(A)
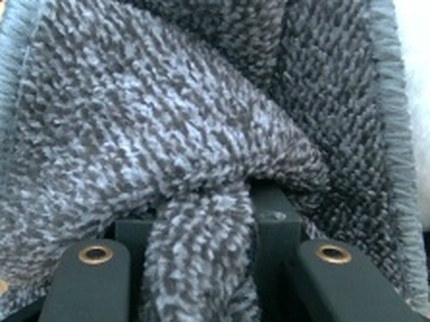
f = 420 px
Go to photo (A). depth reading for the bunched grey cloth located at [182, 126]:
81 mm.
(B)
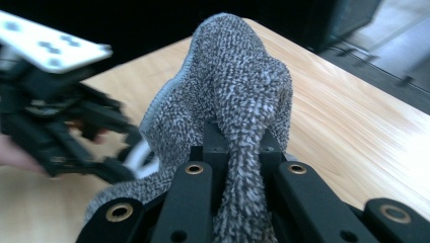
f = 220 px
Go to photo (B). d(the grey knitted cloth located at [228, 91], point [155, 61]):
386 mm.
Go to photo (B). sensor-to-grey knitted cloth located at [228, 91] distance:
92 mm.
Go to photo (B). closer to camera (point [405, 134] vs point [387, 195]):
Point [387, 195].
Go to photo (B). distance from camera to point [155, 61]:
440 mm.
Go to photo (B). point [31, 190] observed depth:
278 mm.
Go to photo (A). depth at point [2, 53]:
71 mm.
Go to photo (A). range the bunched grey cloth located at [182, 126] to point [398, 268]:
60 mm.
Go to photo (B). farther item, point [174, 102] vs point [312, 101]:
Point [312, 101].
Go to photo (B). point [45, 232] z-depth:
245 mm.
